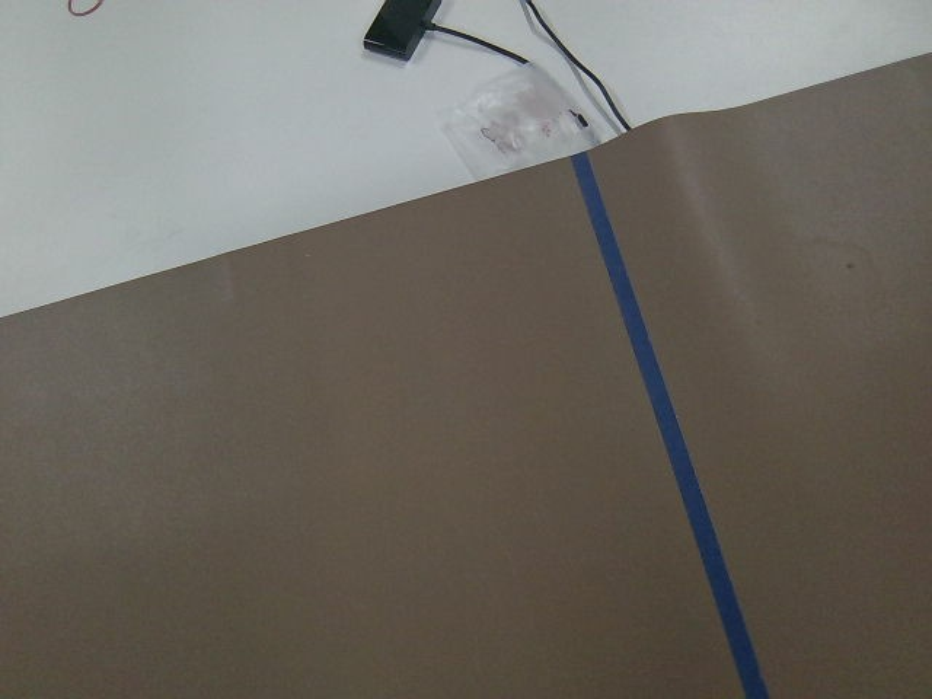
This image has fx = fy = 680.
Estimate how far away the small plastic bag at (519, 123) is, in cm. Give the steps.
Actual span ≈ 10.0 cm
Endpoints: (460, 154), (569, 99)
Apparent span = √((569 - 460)² + (154 - 99)²) = 122 px
Depth = focal length × actual span / apparent span = 680 × 10.0 / 122 = 55.7 cm
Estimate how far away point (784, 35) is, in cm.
54.0
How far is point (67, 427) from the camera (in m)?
0.420
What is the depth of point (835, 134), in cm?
39.5
